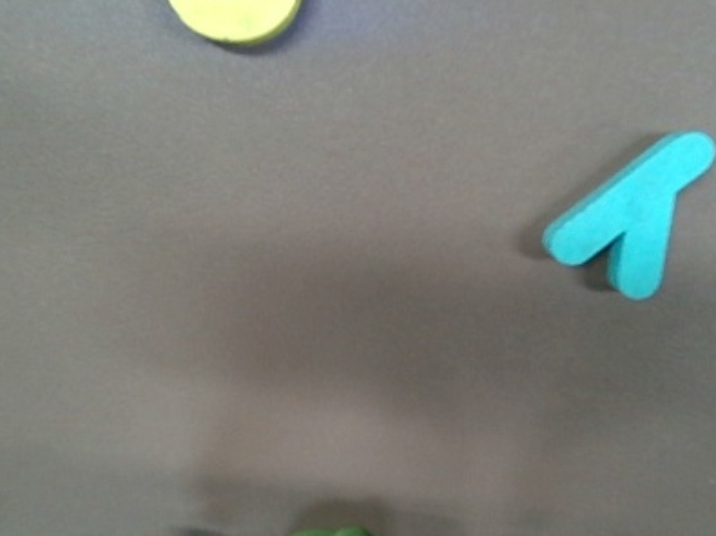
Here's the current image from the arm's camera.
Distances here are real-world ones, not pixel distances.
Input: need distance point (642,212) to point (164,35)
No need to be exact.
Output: Taking depth into account, point (642,212) and point (164,35) are 97 millimetres apart.
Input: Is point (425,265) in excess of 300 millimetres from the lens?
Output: No
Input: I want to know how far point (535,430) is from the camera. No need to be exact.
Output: In camera coordinates, point (535,430) has a depth of 151 millimetres.
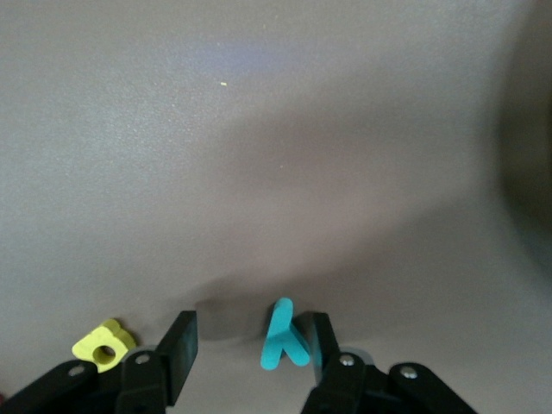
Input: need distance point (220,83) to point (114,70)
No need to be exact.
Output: Taking depth into account, point (220,83) and point (114,70) are 44 millimetres apart.
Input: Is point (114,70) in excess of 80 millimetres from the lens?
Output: Yes
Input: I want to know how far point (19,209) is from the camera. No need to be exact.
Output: In camera coordinates, point (19,209) has a depth of 152 millimetres.
